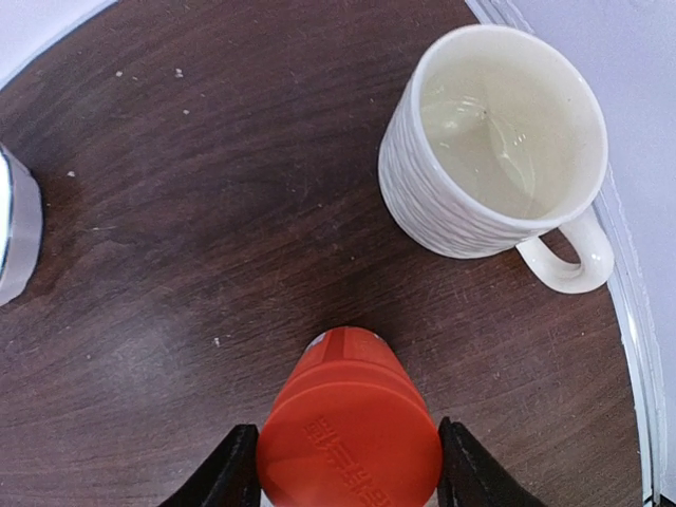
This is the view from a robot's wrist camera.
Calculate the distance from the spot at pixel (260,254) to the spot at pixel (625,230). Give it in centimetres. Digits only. 26.8
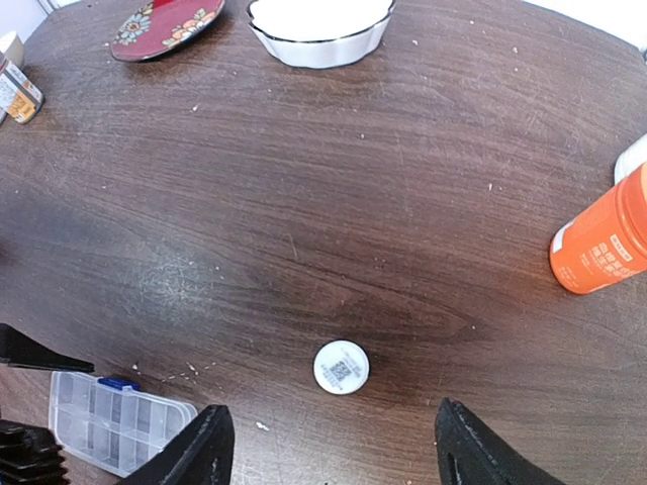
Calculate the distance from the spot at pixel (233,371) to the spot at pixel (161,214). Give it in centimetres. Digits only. 13.6
